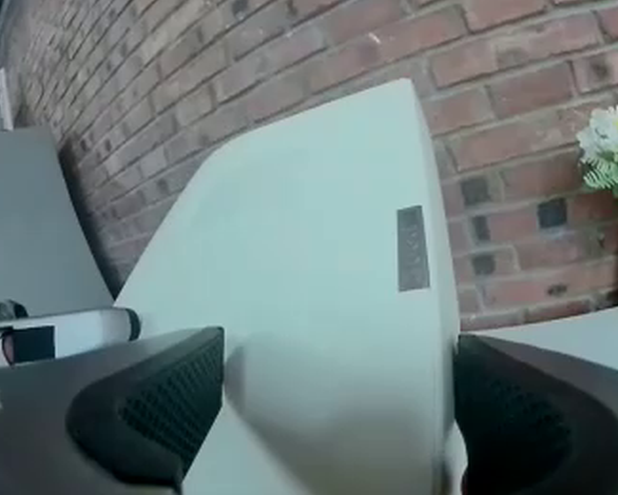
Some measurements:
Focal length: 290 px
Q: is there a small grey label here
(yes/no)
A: Yes
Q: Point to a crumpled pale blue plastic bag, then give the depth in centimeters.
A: No crumpled pale blue plastic bag in this image
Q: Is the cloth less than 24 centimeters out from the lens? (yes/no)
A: Can't see any cloth
